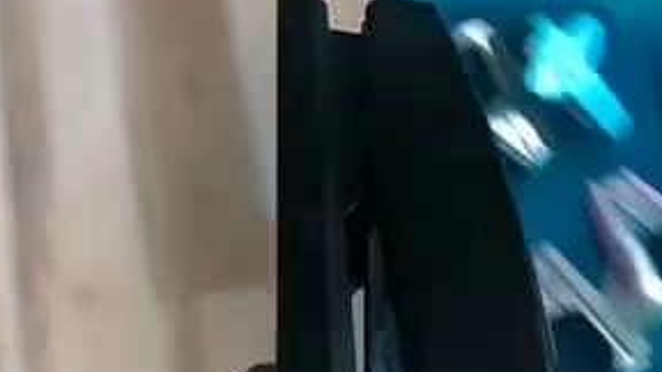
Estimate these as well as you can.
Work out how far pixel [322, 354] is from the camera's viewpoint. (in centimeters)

8.8 cm

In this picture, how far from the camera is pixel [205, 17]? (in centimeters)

30.5 cm

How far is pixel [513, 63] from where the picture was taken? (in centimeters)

28.1 cm

